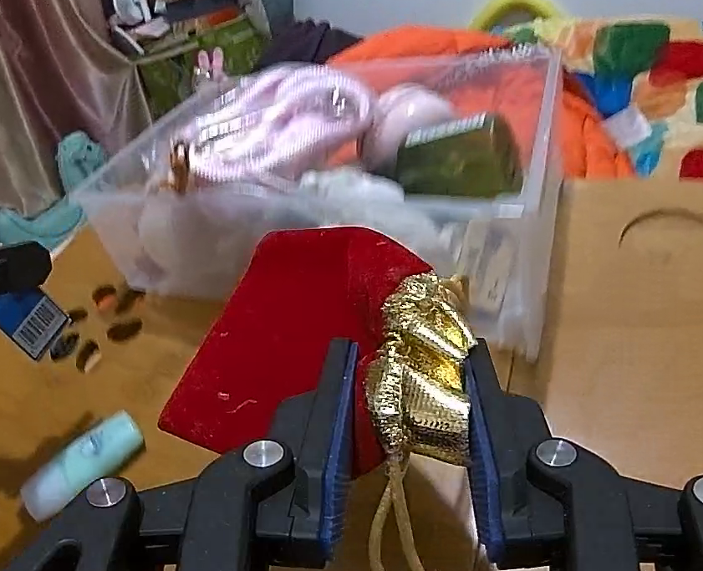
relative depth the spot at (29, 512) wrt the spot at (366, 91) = -8.6 centimeters
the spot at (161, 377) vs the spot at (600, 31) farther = the spot at (600, 31)
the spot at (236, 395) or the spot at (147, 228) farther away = the spot at (147, 228)
